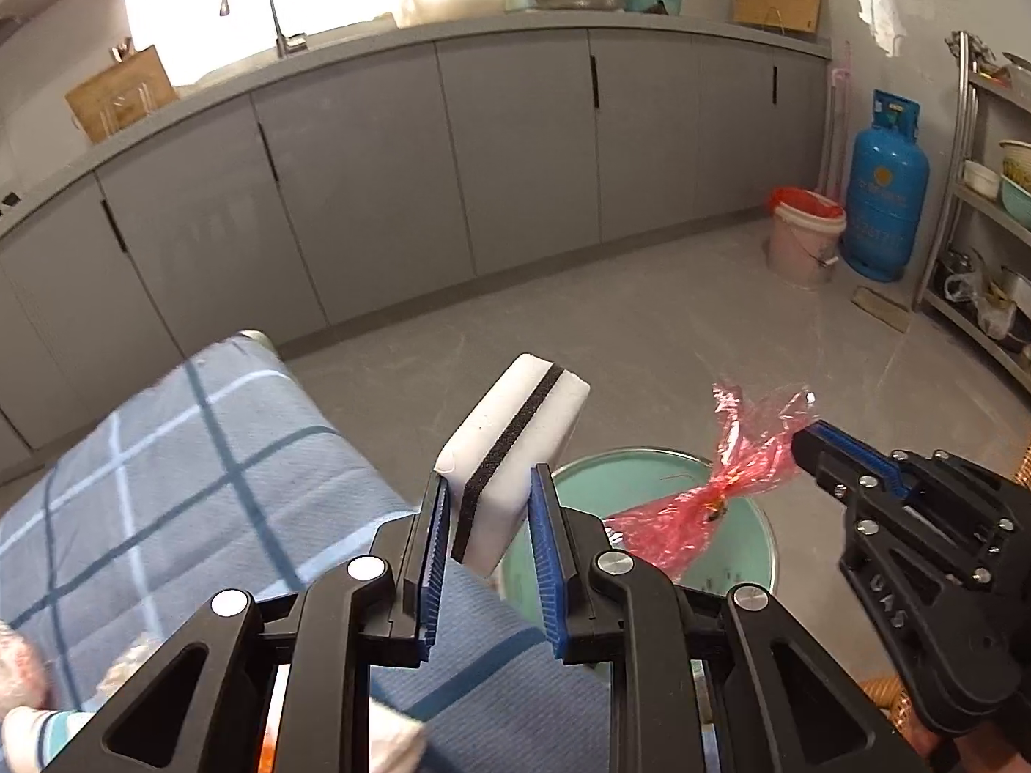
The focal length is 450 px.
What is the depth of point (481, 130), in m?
0.990
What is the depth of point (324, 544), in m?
0.238
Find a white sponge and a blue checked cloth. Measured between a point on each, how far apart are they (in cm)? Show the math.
White sponge: pixel (523, 421), depth ≈ 13.0 cm
Blue checked cloth: pixel (217, 478), depth ≈ 28.2 cm
Offset across the image ≈ 21.4 cm
Depth offset = 28.2 − 13.0 = 15.2 cm
Straight-line distance = √(offset across the image² + depth offset²) = √(21.4² + 15.2²) = 26.2 cm
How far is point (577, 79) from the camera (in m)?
0.972
